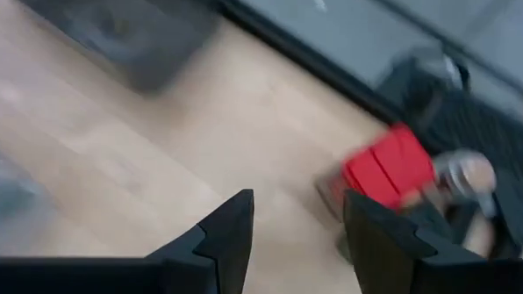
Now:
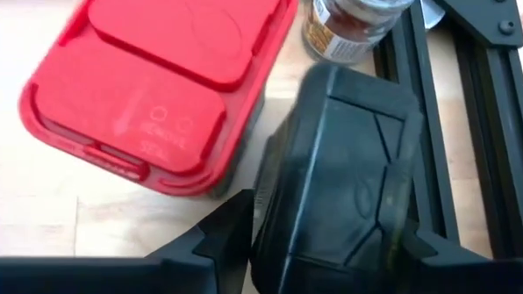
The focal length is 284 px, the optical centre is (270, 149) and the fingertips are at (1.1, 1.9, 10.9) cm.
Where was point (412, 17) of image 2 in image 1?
[478, 206]
